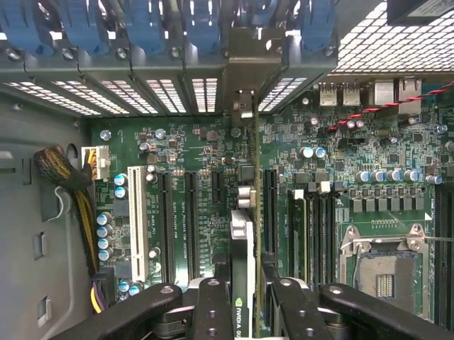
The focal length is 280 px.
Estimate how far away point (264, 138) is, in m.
0.221
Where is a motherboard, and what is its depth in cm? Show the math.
Pixel: (345, 201)
Endpoints: (96, 186), (439, 209)
Size in pixels = sqrt((439 - 96)**2 + (209 - 186)**2) = 344 px
Physical size ~ 27.9 cm
Depth = focal length * physical size / size in pixels = 280 * 27.9 / 344 = 22.7 cm
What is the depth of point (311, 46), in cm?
10.5
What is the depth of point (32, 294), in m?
0.151
